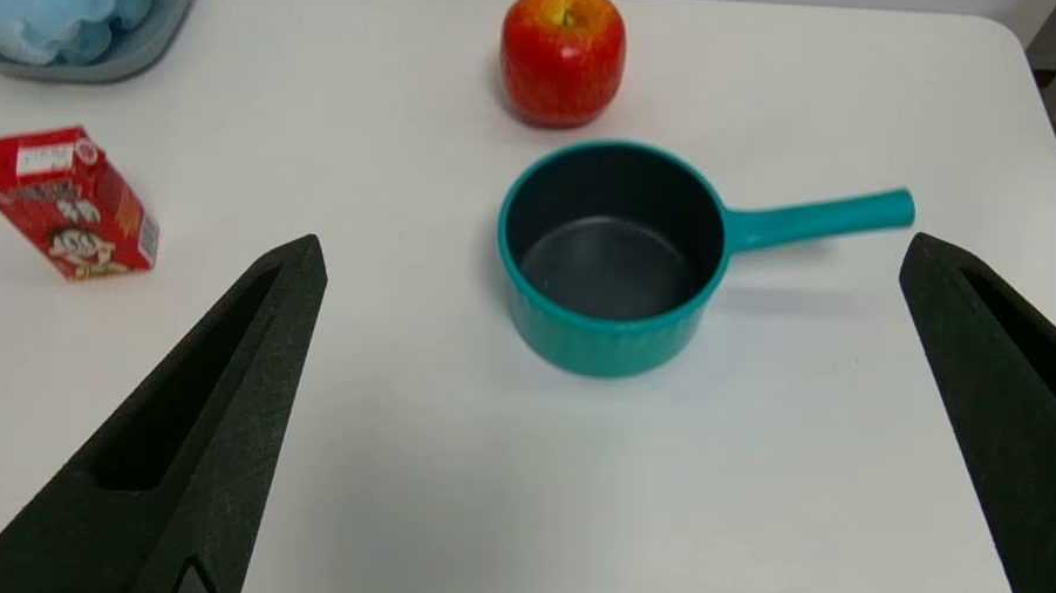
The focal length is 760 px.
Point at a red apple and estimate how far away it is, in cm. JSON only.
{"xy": [563, 55], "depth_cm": 44.1}
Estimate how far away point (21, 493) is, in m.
0.362
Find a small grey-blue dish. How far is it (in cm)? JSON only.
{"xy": [154, 31], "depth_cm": 51.3}
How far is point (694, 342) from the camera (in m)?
0.409
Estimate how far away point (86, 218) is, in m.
0.383
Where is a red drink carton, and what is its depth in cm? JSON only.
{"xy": [68, 206], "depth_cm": 37.4}
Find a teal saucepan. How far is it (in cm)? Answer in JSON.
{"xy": [615, 258], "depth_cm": 43.5}
